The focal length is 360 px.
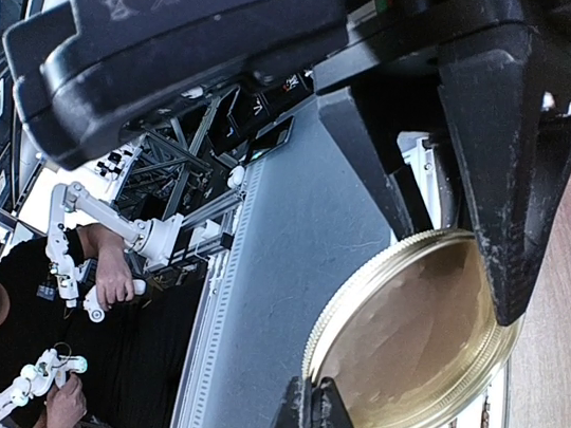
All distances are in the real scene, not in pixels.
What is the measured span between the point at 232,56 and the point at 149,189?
3.70m

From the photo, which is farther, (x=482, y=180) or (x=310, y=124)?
(x=310, y=124)

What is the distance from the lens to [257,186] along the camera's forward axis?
0.74 m

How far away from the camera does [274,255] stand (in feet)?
1.90

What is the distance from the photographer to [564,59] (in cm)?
6.3

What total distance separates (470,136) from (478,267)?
5.0 centimetres

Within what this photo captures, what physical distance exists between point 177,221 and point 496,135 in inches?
38.09

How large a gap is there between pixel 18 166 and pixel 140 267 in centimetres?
325.3

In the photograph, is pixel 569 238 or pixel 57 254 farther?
pixel 57 254

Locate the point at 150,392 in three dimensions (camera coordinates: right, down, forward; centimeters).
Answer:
(-31.3, 41.1, 71.9)

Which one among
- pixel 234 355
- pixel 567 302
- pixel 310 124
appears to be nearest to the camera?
pixel 567 302

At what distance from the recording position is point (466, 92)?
0.07 meters

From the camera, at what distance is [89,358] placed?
2.648ft

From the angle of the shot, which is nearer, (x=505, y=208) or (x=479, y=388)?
(x=505, y=208)

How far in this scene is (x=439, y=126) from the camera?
0.12 m

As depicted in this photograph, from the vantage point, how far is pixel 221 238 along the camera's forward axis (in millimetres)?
713

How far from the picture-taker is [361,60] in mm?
98

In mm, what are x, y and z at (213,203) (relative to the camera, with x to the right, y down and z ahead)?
(-172, -24, 841)

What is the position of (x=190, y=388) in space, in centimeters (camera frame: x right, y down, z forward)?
(-17.6, 31.9, 59.2)

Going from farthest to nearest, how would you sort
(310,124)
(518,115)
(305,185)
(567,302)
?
1. (310,124)
2. (305,185)
3. (567,302)
4. (518,115)

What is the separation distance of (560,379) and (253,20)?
0.995 feet

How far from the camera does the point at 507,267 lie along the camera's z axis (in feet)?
0.25

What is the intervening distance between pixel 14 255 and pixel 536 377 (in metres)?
1.15
